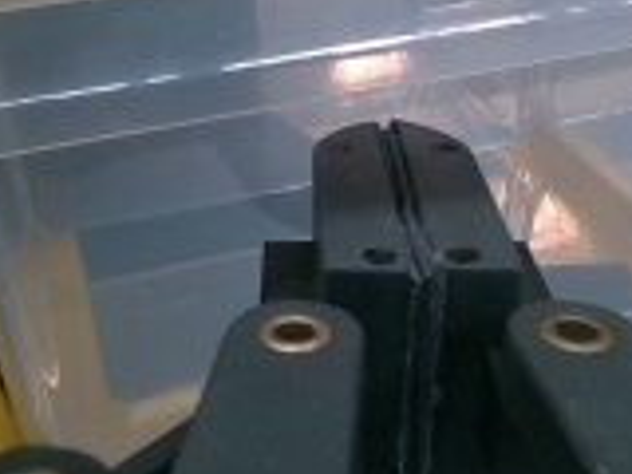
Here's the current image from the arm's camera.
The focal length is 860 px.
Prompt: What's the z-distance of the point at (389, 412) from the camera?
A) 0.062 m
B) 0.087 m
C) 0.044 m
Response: B)

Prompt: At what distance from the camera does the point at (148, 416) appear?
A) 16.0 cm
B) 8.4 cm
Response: A)

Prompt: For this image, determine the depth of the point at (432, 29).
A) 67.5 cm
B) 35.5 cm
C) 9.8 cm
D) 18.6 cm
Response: C)

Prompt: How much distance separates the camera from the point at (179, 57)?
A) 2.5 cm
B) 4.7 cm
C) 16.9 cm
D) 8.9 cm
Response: D)

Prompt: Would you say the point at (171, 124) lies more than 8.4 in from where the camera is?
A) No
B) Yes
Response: A)

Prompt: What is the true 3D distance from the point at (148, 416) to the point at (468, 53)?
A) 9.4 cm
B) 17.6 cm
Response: A)

